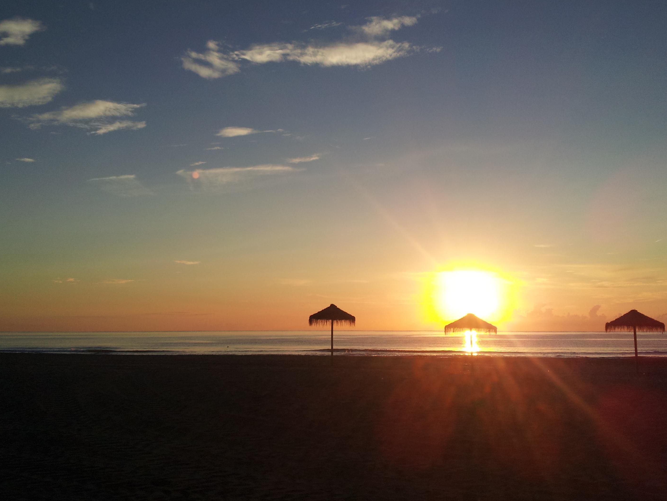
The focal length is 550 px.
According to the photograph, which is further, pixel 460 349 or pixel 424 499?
pixel 460 349

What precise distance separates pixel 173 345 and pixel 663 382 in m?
61.9

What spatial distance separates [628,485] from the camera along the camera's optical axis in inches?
283

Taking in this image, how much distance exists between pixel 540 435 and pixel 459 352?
1628 inches

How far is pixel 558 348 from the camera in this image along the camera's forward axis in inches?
2555

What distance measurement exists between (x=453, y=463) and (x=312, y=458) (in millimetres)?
2172

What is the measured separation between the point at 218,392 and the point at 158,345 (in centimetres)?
5802

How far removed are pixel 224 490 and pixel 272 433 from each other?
3571 millimetres

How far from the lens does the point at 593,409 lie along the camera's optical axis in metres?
13.0

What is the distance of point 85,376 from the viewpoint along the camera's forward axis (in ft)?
62.1

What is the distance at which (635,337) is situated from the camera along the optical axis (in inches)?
945

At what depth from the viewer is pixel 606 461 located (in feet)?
27.7

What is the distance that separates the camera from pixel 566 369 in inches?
998

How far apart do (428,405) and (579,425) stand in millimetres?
3376

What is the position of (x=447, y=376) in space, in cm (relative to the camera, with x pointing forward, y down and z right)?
(1898, 437, 392)

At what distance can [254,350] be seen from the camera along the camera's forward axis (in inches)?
2147

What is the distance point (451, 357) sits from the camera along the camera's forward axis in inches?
1344

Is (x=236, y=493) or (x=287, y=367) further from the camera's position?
(x=287, y=367)

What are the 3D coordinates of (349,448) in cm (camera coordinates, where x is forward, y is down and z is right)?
(933, 338, 27)

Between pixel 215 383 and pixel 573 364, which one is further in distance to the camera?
pixel 573 364

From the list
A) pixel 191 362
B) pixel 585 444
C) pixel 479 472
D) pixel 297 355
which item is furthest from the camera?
pixel 297 355

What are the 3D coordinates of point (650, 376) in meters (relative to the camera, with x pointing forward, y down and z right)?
(21.03, 4.79, 11.98)

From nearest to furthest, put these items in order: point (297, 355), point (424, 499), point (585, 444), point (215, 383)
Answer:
point (424, 499) < point (585, 444) < point (215, 383) < point (297, 355)
